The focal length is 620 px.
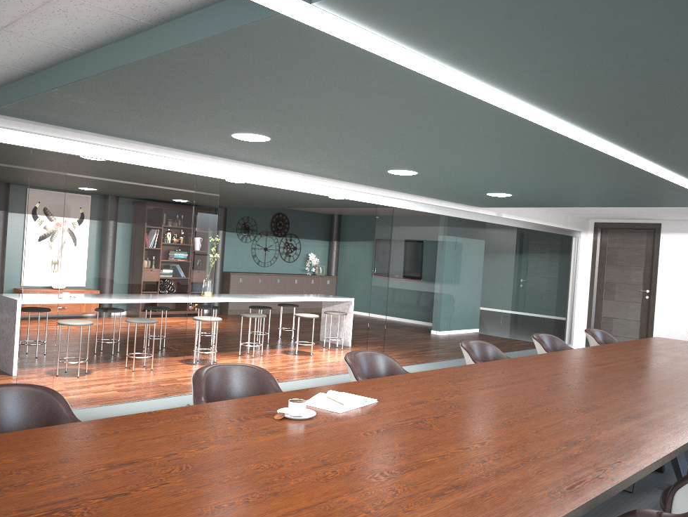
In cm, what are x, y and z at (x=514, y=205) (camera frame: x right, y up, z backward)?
(200, 62, -734)

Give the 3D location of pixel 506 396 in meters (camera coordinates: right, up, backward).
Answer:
(0.76, -0.65, -2.93)

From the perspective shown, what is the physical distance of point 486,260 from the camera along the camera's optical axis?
27.3 feet

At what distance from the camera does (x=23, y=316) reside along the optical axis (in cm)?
411

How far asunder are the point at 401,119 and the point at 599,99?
98 centimetres

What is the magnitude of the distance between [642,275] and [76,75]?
30.5 ft

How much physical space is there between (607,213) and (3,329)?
317 inches

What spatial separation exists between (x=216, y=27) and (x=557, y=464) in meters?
1.82

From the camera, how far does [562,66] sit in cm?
220

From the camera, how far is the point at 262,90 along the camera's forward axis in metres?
2.82

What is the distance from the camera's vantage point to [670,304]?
377 inches

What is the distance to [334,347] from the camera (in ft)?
28.9

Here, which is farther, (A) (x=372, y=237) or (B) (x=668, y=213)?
(A) (x=372, y=237)

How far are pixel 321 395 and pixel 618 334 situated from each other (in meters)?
8.86

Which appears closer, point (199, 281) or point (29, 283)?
point (29, 283)

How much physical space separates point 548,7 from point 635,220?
9.23 metres

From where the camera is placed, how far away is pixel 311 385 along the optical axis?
6062mm

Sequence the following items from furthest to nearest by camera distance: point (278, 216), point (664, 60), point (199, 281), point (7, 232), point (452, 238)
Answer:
point (278, 216) > point (452, 238) > point (199, 281) > point (7, 232) > point (664, 60)

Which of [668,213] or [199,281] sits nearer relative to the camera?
[199,281]

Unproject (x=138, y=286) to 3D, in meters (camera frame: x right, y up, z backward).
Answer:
(-1.56, -0.22, -4.70)

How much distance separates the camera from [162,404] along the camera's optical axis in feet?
16.0

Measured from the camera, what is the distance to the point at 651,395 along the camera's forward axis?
3201 millimetres

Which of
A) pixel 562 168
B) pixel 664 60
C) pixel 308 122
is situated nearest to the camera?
pixel 664 60
